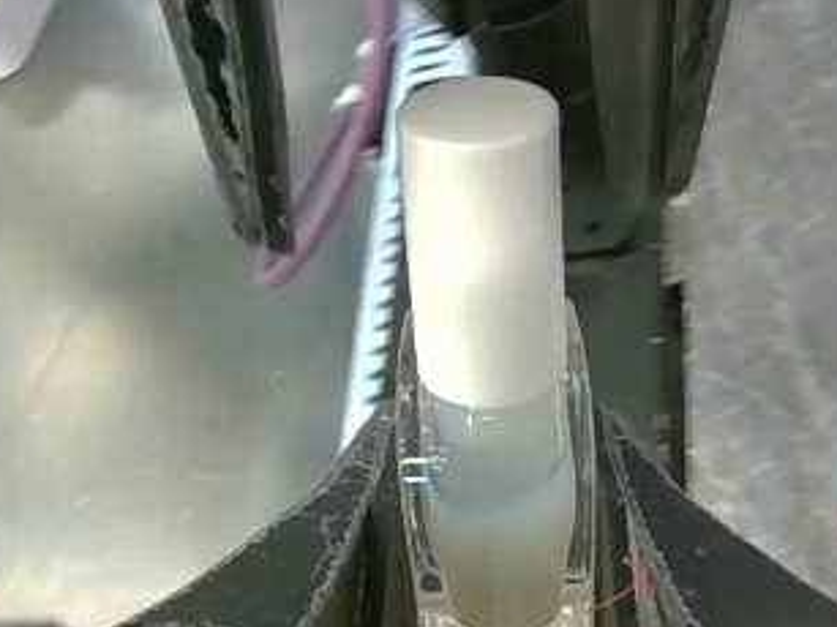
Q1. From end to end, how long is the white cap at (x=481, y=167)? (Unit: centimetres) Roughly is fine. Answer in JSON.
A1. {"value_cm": 3}

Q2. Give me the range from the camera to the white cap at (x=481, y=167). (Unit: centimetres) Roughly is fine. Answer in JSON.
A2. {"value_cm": 9}

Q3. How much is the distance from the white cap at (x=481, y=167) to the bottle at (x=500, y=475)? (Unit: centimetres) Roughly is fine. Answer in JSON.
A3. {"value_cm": 3}

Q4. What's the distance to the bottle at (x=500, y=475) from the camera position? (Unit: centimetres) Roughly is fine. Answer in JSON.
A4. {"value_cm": 11}

